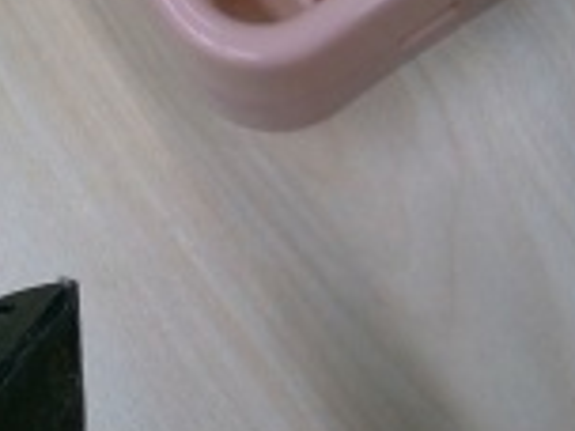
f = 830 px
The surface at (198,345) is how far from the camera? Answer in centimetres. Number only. 16.5
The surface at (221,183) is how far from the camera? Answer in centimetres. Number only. 17.0
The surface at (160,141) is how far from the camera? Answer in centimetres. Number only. 17.3
